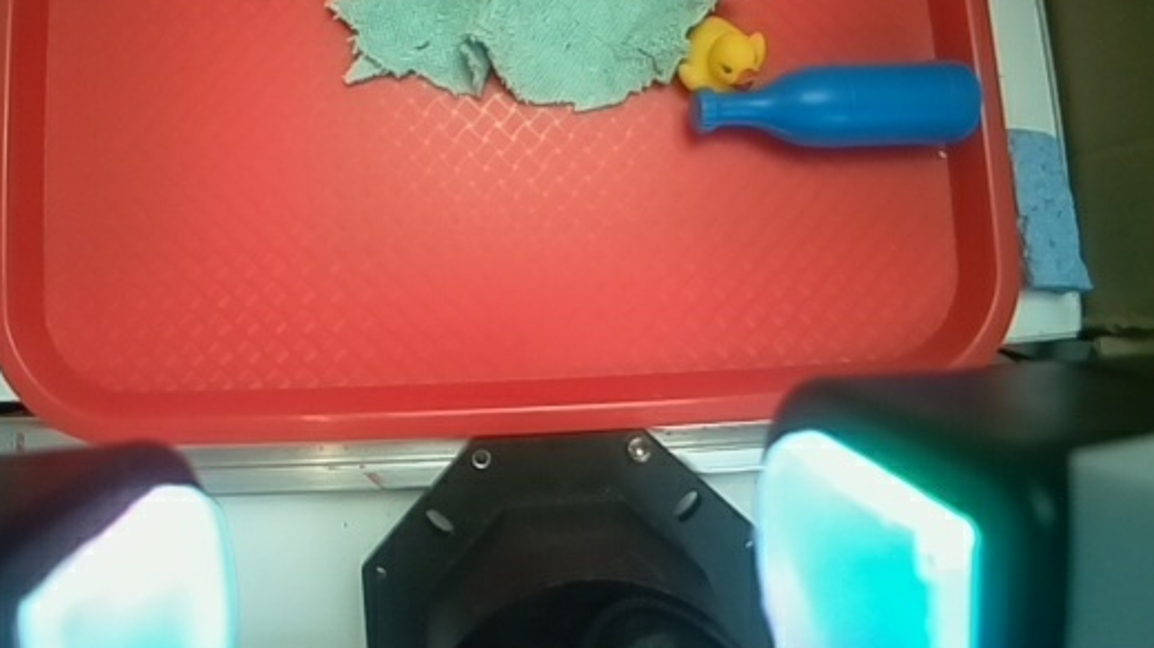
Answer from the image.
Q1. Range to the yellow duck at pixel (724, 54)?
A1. 291 mm

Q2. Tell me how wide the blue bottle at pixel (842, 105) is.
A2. 32 mm

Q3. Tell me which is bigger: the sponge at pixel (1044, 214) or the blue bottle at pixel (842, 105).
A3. the blue bottle

